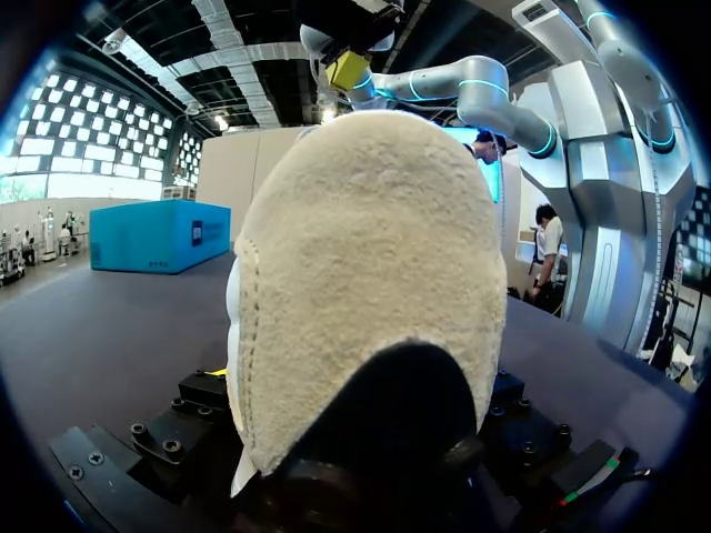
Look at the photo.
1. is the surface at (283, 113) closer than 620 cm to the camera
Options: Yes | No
Yes
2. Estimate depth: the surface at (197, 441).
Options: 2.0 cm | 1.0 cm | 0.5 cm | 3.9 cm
3.9 cm
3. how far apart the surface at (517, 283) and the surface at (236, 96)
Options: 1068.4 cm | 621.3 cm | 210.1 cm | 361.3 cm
621.3 cm
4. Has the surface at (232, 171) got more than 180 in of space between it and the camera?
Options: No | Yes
No
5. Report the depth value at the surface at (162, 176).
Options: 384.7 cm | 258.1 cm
384.7 cm
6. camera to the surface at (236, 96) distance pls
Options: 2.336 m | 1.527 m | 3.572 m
3.572 m
